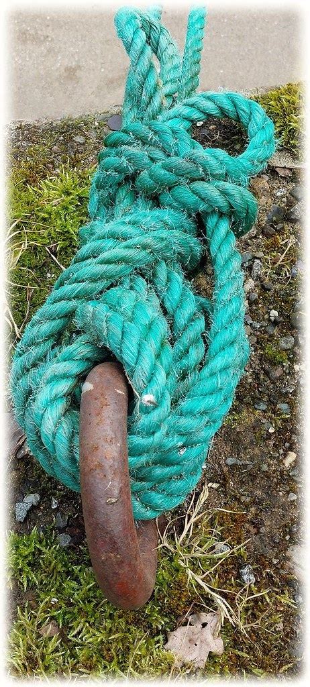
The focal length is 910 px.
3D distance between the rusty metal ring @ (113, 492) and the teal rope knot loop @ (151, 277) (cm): 27
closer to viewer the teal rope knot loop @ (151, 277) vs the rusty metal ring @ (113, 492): rusty metal ring
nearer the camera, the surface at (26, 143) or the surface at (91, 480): surface at (91, 480)
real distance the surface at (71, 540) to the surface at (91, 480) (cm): 28
